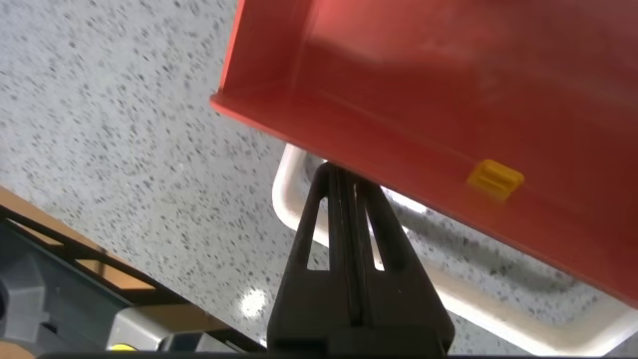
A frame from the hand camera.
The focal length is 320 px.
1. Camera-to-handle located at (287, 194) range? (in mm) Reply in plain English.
Its depth is about 163 millimeters.
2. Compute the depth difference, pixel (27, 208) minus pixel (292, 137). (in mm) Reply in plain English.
Around 208 millimeters, I think.
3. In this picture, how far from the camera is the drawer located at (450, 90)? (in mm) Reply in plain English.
142 millimeters, roughly.
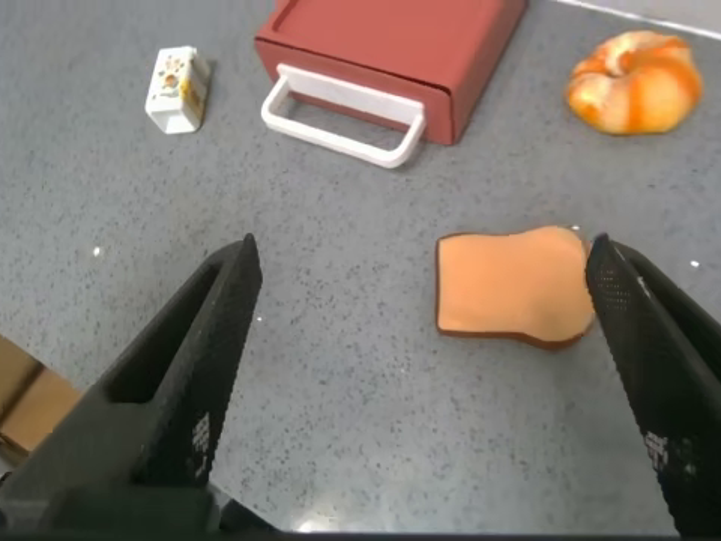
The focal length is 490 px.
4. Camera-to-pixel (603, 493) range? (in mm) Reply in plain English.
Its depth is about 324 millimeters.
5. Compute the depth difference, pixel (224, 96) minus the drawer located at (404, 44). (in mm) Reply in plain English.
Around 122 millimeters, I think.
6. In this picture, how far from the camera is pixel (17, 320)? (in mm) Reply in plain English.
478 millimeters, roughly.
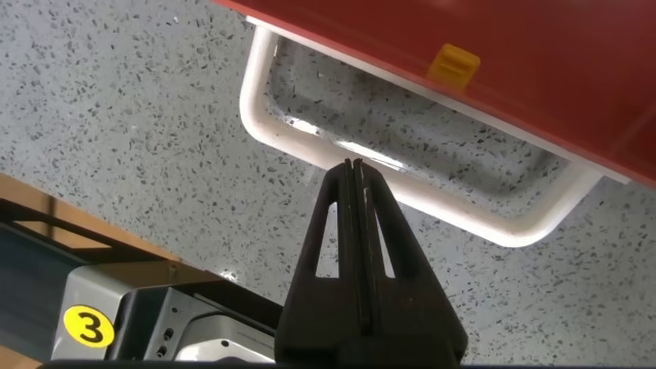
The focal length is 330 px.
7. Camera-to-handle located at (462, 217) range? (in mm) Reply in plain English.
Its depth is about 151 millimeters.
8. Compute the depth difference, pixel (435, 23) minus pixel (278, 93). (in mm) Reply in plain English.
Around -25 millimeters, I think.
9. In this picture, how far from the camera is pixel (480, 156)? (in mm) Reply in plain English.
171 millimeters, roughly.
